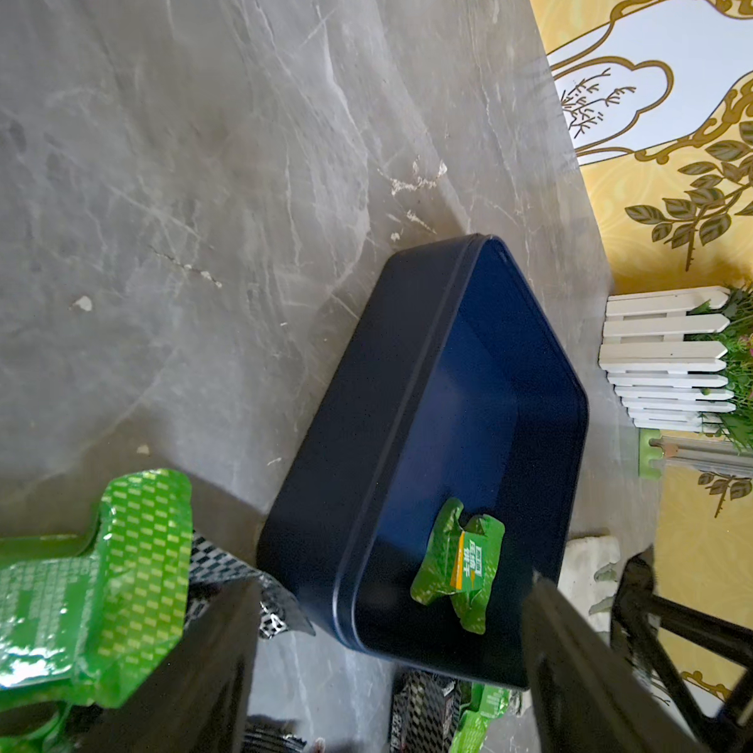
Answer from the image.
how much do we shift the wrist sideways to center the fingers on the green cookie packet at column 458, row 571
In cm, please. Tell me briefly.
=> Approximately 4.5 cm right.
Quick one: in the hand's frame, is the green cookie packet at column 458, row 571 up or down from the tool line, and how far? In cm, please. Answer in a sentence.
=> You'd move 12.9 cm down.
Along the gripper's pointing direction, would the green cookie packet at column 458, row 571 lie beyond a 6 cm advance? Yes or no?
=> Yes.
